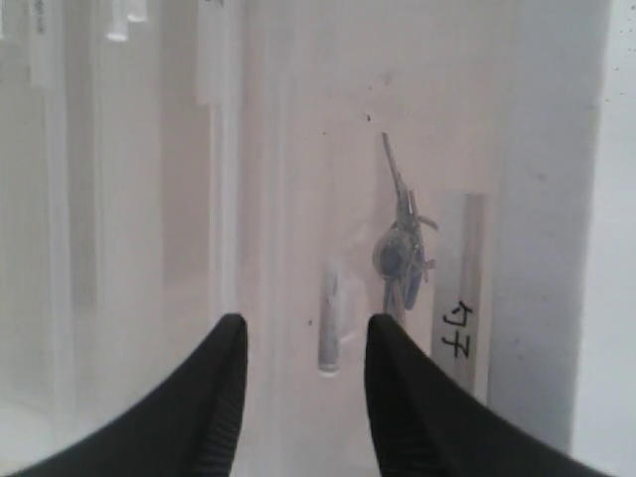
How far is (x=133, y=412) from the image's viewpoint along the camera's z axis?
7.5 cm

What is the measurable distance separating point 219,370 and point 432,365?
3.9cm

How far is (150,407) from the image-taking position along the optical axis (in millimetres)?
76

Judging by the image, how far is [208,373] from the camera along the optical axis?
0.284 ft

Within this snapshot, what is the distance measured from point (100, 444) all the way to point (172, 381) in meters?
0.019

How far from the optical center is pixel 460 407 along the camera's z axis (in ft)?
0.254

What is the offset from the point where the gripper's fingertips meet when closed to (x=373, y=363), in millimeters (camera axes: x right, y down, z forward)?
(13, 0, -14)

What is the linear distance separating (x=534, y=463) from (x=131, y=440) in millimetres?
52

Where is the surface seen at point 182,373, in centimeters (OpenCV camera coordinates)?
(-2.4, 2.8, 8.7)

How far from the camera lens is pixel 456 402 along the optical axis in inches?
3.11

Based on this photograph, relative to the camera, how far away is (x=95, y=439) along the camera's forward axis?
68 millimetres

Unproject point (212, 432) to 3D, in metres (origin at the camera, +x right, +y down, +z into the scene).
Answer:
(-0.016, 0.034, 0.077)

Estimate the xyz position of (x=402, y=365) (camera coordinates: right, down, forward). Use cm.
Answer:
(1.6, 2.7, 9.1)

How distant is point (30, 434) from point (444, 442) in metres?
0.245

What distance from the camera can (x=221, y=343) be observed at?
3.86 inches

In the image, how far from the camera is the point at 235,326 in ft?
0.350

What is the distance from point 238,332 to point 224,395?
19 millimetres

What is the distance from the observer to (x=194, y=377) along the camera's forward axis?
0.280 feet
